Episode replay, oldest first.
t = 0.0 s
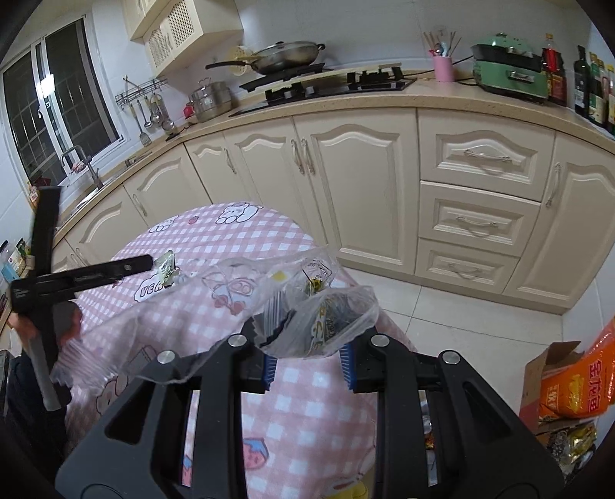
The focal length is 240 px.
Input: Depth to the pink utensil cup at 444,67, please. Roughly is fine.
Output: 62 cm
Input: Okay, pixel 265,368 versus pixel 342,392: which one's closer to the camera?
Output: Pixel 265,368
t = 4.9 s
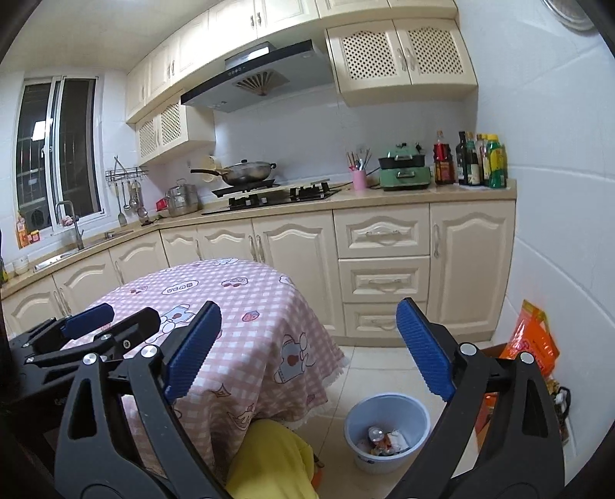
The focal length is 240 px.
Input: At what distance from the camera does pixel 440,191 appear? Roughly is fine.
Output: 84 cm
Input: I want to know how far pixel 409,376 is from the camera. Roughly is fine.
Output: 88 cm
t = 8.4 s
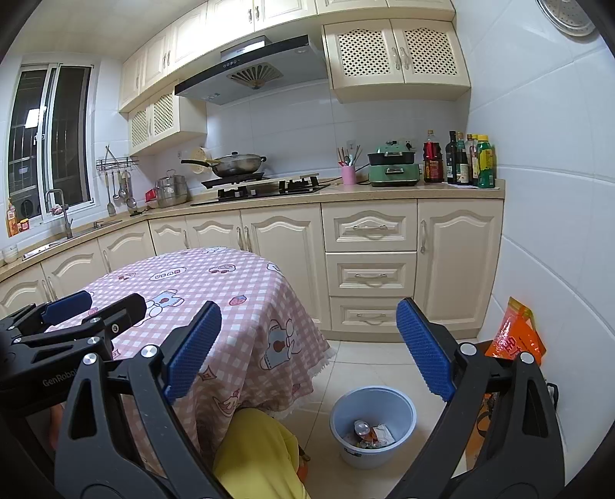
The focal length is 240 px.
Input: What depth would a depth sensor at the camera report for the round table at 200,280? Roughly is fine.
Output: 44 cm
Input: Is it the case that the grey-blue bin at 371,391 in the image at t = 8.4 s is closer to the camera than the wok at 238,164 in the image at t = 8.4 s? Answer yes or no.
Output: Yes
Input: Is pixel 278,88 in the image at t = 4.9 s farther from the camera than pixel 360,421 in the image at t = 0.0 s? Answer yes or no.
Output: Yes
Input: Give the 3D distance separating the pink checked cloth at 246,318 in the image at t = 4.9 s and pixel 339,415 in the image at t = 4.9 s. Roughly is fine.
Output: 76 cm
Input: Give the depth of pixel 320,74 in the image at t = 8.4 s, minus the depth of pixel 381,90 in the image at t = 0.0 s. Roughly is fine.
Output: 65 cm
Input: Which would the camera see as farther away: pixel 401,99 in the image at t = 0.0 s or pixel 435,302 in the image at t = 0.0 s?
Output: Pixel 435,302 in the image at t = 0.0 s
